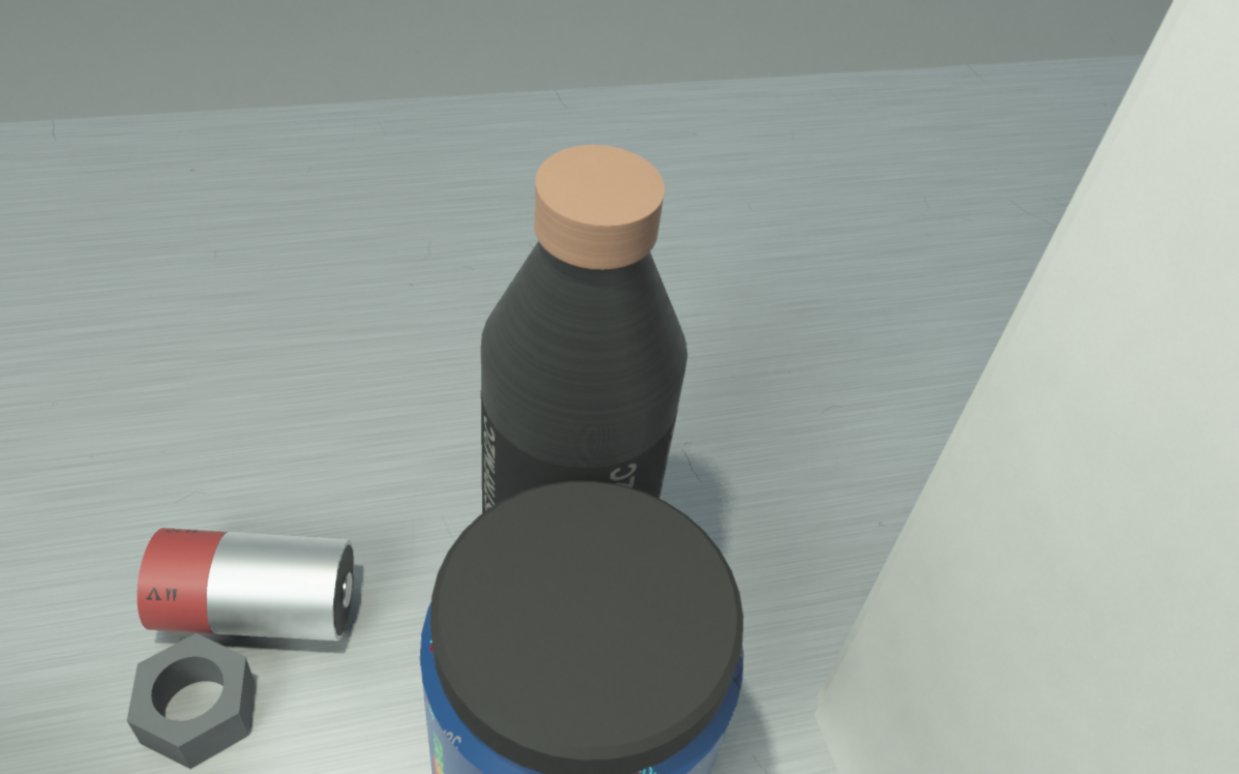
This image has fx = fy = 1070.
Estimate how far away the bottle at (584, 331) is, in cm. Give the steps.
Actual size ≈ 8.8 cm
Endpoints: (584, 145), (584, 480)
Size in the image = 480 − 145 = 335 px
Distance from the camera = focal length × actual size / size in the image = 1070 × 8.8 / 335 = 28.1 cm
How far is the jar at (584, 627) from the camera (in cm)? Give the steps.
Actual size ≈ 7.4 cm
Endpoints: (423, 627), (742, 627)
Size in the image = 742 − 423 = 319 px
Distance from the camera = focal length × actual size / size in the image = 1070 × 7.4 / 319 = 24.8 cm
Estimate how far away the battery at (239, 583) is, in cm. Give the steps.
Actual size ≈ 6.5 cm
Endpoints: (138, 577), (351, 590)
Size in the image = √((351 − 138)² + (590 − 577)²) = 213 px
Distance from the camera = focal length × actual size / size in the image = 1070 × 6.5 / 213 = 32.7 cm
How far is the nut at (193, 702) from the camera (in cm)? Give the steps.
Actual size ≈ 3.6 cm
Endpoints: (164, 650), (221, 750)
Size in the image = √((221 − 164)² + (750 − 650)²) = 115 px
Distance from the camera = focal length × actual size / size in the image = 1070 × 3.6 / 115 = 33.5 cm
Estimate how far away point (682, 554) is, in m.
0.263
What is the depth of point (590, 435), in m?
0.272
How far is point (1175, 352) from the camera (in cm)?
17.8
